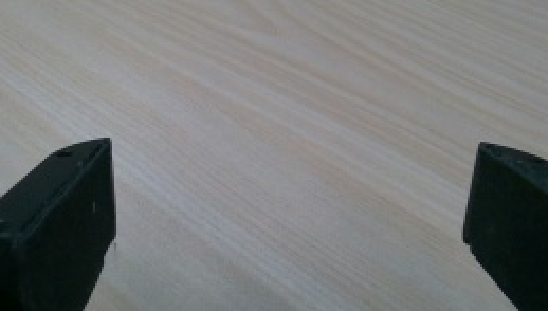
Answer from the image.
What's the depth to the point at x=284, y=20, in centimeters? About 22 centimeters.
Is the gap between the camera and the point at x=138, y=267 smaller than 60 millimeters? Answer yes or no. no
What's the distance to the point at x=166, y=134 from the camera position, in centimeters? About 17 centimeters from the camera.
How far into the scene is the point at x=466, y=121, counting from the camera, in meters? Around 0.20 meters.
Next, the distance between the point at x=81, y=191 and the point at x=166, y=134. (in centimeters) roughly 9 centimeters
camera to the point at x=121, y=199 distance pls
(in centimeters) 15 centimeters from the camera.
